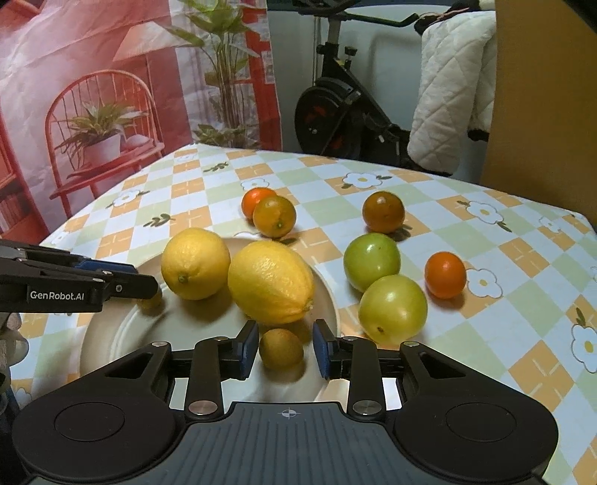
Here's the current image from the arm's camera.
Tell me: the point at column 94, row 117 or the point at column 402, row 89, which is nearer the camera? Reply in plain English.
That would be the point at column 94, row 117.
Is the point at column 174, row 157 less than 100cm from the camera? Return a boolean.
True
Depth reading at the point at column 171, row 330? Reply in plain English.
The camera is 20.4cm from the point at column 171, row 330.
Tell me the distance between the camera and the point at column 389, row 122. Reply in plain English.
Close to 94.6cm.
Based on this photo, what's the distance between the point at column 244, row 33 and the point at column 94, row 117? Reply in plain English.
Somewhere around 62.9cm.
